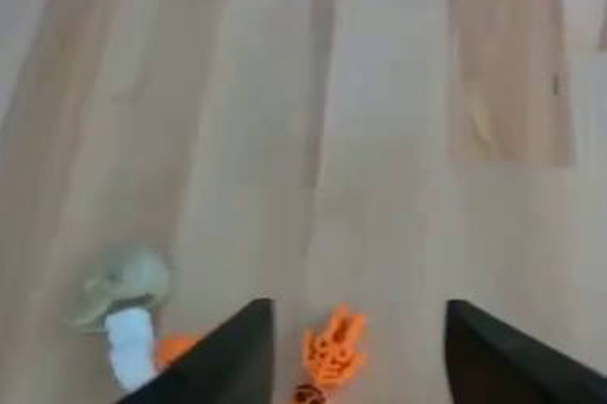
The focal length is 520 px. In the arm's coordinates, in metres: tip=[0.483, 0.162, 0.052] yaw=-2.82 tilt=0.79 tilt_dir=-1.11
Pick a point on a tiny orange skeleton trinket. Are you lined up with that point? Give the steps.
Tiny orange skeleton trinket: at (333, 356)
Going straight down, the gripper lands at: (378, 373)
Offset right in the image ≈ -0.012 m
Offset up in the image ≈ 0.004 m
Image right, in the arm's axes = (cos(yaw), sin(yaw)) = (cos(-2.82), sin(-2.82)) = (-0.949, -0.316)
Image up, in the arm's axes = (-sin(yaw), cos(yaw)) = (0.316, -0.949)
Move = offset right × image right + offset up × image up = -0.012 × (-0.949, -0.316) + 0.004 × (0.316, -0.949) = (0.013, 0.000) m
Target = tip + move = (0.483, 0.162) + (0.013, 0.000) = (0.496, 0.162) m
Length of the move = √(0.013² + 0.000²) = 0.013 m
Lined up (within 0.02 m)? 0.013 < 0.02, so yes
